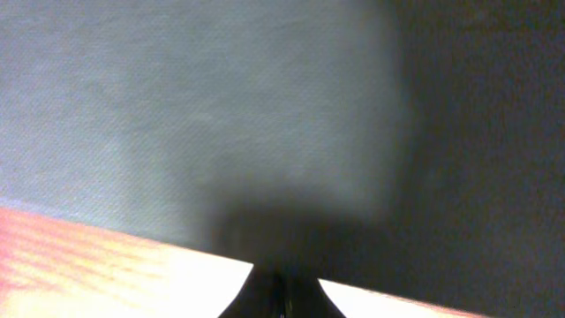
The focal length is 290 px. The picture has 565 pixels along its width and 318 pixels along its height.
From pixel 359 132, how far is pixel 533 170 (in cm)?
7.6

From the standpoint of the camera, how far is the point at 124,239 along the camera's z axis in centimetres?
16.4

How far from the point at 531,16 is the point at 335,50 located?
8.0cm

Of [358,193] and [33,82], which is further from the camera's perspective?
[33,82]

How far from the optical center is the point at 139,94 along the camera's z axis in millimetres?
151

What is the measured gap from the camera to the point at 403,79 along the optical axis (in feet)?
0.43

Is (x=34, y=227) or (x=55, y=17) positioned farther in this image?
(x=34, y=227)

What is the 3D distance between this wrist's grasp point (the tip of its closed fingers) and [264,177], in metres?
0.05

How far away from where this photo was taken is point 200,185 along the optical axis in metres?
0.15

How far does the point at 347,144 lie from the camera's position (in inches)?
5.27

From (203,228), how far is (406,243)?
99 mm

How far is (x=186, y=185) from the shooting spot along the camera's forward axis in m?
0.15

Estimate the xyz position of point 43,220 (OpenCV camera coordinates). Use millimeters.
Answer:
(-148, 39, 178)

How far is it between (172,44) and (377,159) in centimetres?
11.7

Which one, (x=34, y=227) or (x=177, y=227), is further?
(x=34, y=227)

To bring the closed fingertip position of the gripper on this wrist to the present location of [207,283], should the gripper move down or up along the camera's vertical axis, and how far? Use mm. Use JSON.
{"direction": "down", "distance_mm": 33}

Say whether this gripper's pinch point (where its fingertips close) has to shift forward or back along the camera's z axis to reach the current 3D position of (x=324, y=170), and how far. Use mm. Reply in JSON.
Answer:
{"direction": "forward", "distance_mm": 41}

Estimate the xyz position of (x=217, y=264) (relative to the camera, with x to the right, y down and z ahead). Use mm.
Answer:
(-33, 57, 151)

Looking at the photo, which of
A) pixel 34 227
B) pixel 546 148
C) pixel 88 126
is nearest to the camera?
pixel 546 148

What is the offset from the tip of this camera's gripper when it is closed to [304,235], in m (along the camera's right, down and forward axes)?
(0.012, 0.003, 0.044)

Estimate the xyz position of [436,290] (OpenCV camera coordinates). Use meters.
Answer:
(0.071, 0.060, 0.129)

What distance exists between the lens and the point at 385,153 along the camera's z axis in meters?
0.13

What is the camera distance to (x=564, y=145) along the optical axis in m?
0.12

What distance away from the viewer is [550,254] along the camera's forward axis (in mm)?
121

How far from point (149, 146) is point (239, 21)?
0.258ft

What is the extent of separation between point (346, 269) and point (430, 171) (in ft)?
0.20

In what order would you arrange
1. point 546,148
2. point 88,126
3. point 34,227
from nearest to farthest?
point 546,148
point 88,126
point 34,227
